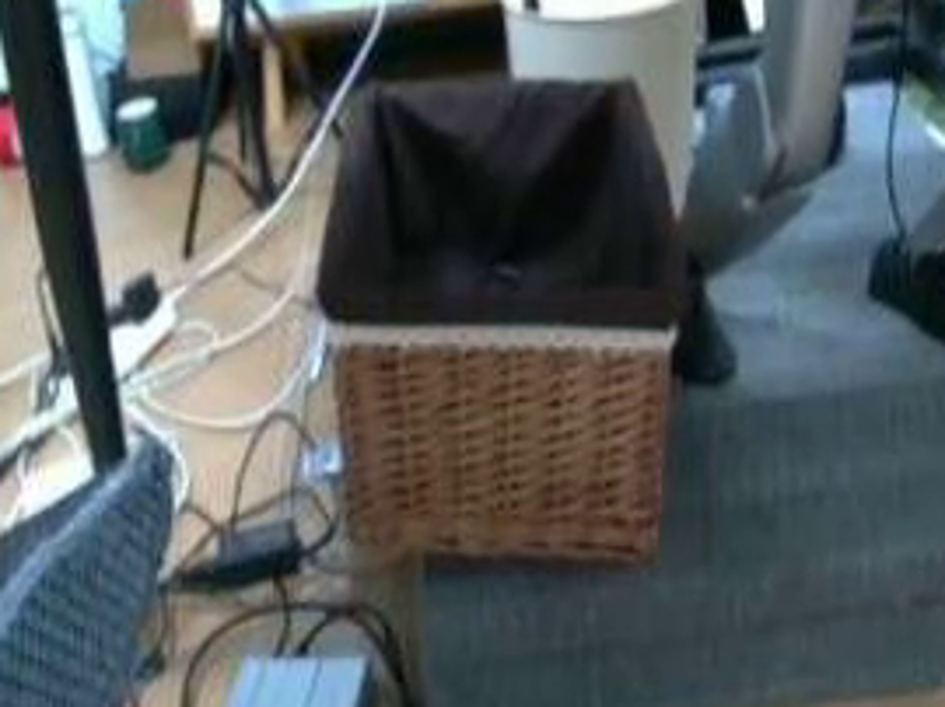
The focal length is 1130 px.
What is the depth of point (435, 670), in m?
1.048
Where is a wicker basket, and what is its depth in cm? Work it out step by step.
Position in the image: (502, 358)
Endpoints: (341, 446), (663, 446)
Apparent size = 663 - 341 = 322 px
Physical size: about 29.2 cm
Distance from the camera = focal length * physical size / apparent size = 1130 * 29.2 / 322 = 102.5 cm
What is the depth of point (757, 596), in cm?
104.5
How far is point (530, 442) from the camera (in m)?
1.027
